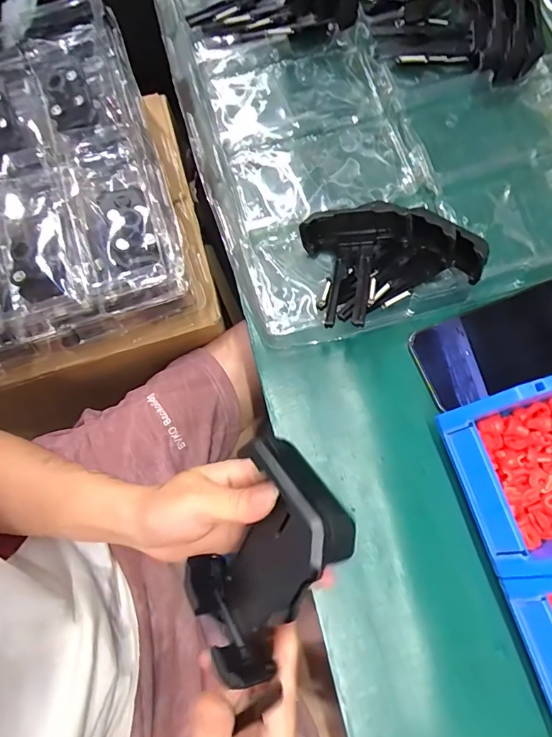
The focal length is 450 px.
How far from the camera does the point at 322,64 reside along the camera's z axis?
478mm

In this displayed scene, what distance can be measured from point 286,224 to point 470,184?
18.2 centimetres

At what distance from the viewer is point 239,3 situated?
0.486 meters

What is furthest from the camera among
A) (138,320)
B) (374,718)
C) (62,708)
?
(138,320)

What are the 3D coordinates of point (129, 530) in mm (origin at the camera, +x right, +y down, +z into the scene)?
(-103, 113, 312)

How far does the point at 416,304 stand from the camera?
38.6 cm

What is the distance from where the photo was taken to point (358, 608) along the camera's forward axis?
339mm

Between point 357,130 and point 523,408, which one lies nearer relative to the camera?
point 523,408

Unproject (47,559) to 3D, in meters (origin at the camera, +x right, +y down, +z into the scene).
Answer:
(-0.220, 0.185, 0.431)

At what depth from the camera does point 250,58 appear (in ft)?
1.534

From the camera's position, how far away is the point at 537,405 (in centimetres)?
36.1

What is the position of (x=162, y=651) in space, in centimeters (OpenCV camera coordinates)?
(-12.6, 31.2, 49.2)

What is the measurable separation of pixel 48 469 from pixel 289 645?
224 mm

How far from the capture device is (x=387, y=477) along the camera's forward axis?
36.7 cm

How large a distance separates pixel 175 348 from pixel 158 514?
341 mm

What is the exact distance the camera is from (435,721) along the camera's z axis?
32.3 cm

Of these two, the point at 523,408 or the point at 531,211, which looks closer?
the point at 523,408

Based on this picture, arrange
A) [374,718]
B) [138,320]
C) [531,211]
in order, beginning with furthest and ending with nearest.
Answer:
[138,320]
[531,211]
[374,718]

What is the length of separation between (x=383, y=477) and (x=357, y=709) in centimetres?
16.6

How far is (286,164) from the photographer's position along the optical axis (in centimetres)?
43.5

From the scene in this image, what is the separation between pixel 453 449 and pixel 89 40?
0.652 metres

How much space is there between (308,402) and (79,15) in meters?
0.550

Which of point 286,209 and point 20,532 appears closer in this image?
point 20,532
